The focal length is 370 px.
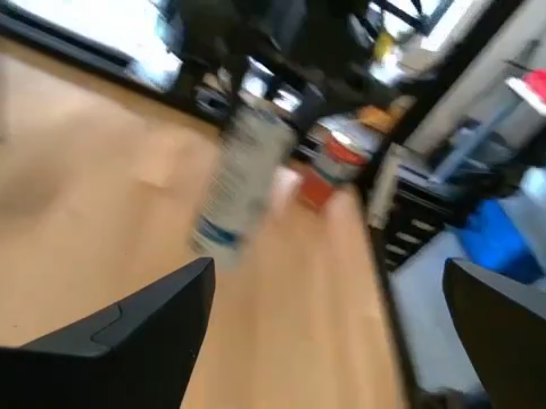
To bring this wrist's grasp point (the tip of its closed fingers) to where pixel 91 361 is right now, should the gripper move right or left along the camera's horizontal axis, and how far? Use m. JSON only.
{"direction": "left", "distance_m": 0.044}

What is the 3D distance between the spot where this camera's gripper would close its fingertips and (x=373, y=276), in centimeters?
46.4

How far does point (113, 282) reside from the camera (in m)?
0.361

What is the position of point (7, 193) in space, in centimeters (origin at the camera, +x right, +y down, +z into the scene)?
(-26.4, -1.1, 37.8)

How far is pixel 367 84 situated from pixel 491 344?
0.236 metres

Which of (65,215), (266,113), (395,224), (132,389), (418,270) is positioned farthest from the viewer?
(418,270)

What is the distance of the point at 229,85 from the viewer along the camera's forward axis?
293 mm

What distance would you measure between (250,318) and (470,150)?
9.777ft

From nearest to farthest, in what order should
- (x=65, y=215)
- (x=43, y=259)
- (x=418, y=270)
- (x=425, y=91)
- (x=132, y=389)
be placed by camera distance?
(x=132, y=389) → (x=43, y=259) → (x=65, y=215) → (x=425, y=91) → (x=418, y=270)

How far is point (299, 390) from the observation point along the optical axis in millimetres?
366

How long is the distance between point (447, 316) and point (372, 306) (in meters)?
1.747

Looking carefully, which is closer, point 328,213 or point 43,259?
point 43,259

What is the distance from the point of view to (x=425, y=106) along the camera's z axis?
0.598 meters

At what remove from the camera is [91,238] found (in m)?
0.384

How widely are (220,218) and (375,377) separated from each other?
0.266 meters

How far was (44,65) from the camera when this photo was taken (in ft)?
1.778

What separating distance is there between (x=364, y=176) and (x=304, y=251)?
0.259 meters

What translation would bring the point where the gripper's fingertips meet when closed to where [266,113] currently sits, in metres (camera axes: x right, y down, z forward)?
(-0.021, -0.095, 0.196)

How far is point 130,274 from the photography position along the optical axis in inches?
14.75

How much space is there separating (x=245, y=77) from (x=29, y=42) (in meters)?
0.446

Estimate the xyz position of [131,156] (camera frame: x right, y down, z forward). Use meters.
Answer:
(-0.184, -0.063, 0.492)

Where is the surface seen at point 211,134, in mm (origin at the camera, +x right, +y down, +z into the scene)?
(-100, -114, 607)

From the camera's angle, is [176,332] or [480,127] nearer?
[176,332]

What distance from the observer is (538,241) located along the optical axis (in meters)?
2.179

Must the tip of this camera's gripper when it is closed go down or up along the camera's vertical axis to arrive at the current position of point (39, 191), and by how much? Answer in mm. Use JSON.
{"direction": "up", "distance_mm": 34}

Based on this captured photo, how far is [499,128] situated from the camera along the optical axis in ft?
8.745

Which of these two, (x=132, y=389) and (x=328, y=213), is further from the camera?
(x=328, y=213)
